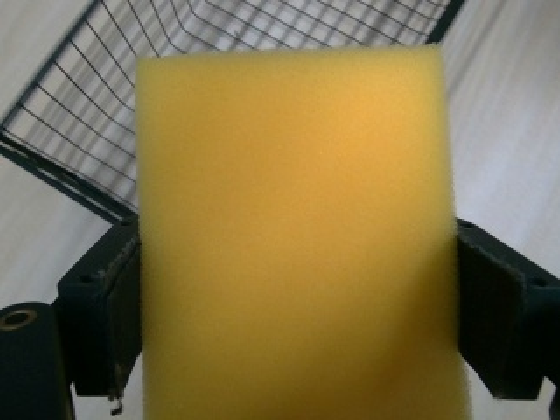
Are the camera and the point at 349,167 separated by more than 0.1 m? nope
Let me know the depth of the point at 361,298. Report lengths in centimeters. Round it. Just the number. 8
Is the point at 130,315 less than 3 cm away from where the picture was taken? nope
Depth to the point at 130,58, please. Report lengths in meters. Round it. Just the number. 0.24
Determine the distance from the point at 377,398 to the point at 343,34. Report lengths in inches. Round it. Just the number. 9
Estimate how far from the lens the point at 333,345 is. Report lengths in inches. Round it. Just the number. 3
